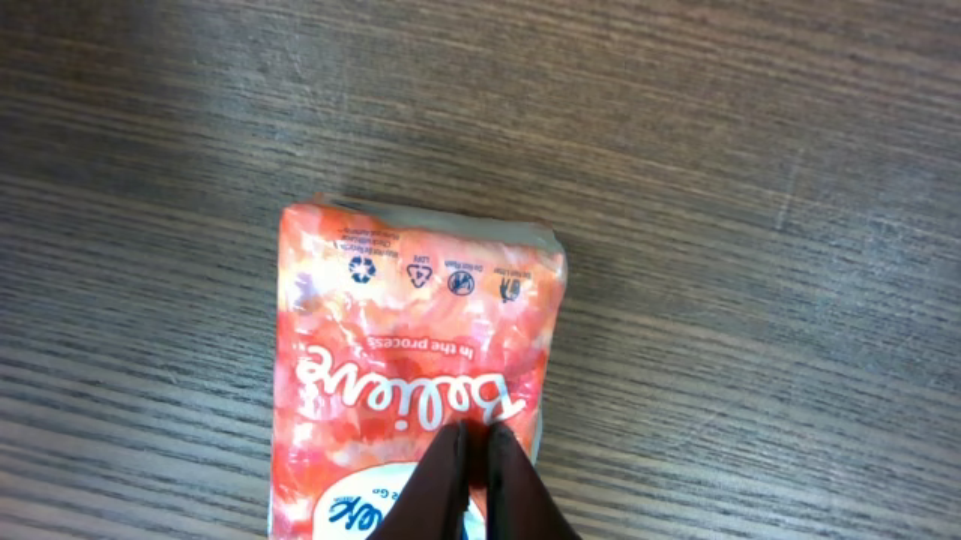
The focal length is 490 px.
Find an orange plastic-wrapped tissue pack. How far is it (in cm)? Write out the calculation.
Location: (422, 290)
Edges: (274, 367), (545, 377)
Size in pixels = √((545 - 274)² + (377 - 367)²) = 271 px
Physical size ≈ 5.3 cm
Depth = focal length · physical size / size in pixels = 490 · 5.3 / 271 = 9.6 cm
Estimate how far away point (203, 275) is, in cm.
11.9
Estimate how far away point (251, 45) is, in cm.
10.5
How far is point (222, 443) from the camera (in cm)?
13.0
